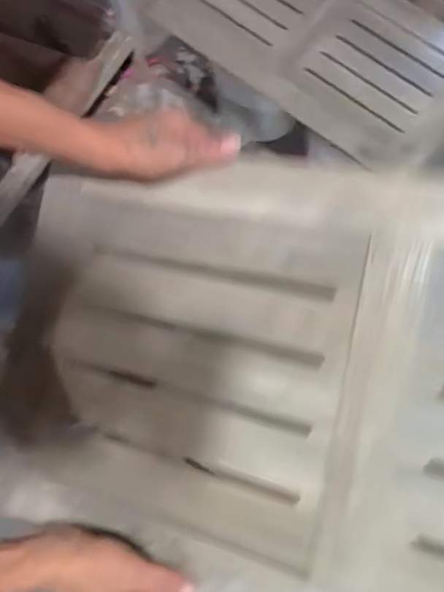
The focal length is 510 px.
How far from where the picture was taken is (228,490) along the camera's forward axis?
458 mm

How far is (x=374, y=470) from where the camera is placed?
1.353ft

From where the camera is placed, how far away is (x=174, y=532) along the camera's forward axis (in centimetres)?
47.6

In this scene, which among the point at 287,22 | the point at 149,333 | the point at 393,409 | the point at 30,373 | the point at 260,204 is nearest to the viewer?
the point at 393,409

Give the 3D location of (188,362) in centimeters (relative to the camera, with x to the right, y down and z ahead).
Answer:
(-3.0, 6.0, 48.8)

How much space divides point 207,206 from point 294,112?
0.736 metres

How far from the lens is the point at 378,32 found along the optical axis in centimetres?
108.0

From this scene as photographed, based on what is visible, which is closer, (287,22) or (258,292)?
(258,292)

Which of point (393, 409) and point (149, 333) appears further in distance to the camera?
point (149, 333)

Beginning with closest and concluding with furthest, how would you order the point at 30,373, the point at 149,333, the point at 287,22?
the point at 149,333
the point at 30,373
the point at 287,22

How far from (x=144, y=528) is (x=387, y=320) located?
11.32 inches

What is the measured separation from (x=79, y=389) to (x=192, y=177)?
24.1 cm

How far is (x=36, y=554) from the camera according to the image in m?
0.451

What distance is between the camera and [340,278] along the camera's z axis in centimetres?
42.8

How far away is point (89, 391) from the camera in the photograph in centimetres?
52.7

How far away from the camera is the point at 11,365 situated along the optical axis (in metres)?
0.618

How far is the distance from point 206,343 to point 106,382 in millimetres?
115

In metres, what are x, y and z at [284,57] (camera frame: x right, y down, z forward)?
(0.142, -0.539, 1.090)

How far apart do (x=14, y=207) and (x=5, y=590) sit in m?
1.207

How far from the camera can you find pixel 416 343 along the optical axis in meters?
0.408

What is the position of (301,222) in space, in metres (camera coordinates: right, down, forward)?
(0.072, -0.067, 0.440)

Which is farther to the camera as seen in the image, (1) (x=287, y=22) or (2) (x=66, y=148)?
(1) (x=287, y=22)

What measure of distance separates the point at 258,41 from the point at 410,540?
104.6 cm
